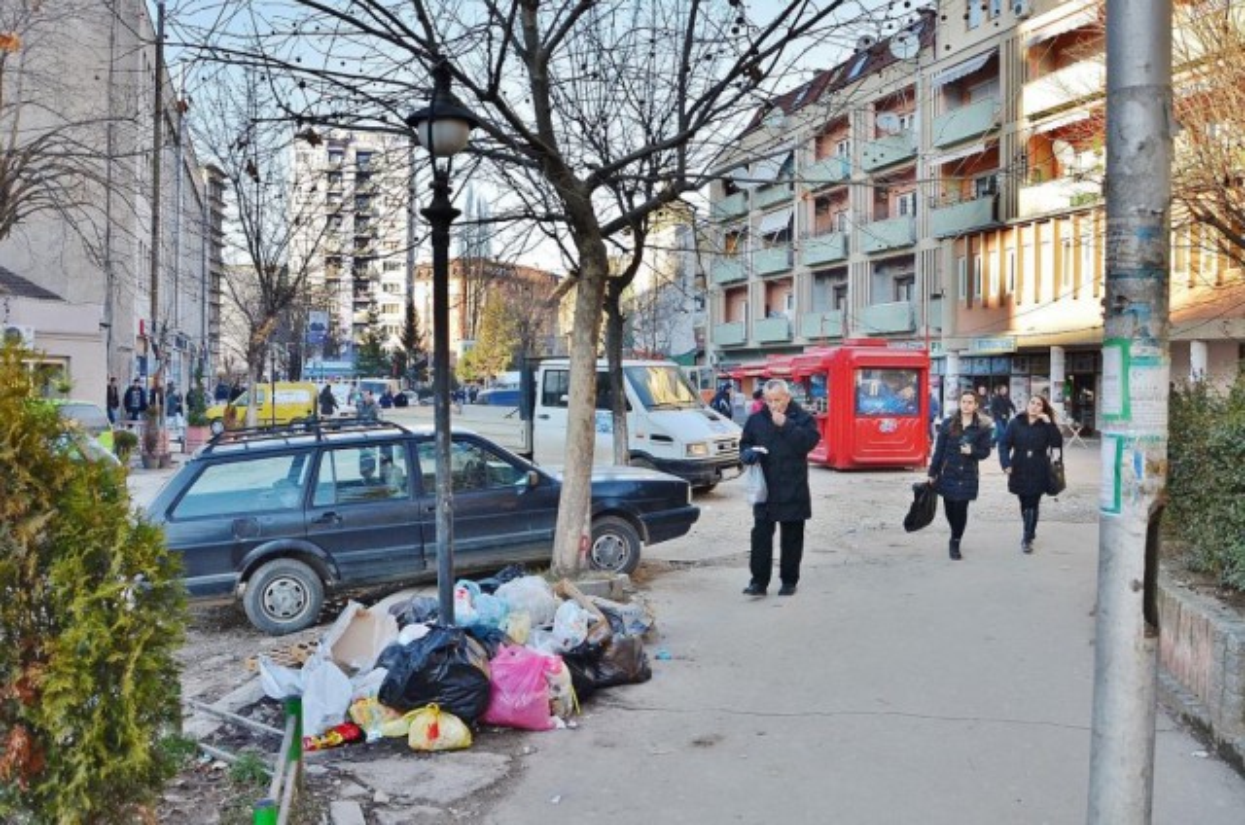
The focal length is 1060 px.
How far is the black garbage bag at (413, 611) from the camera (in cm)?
687.9
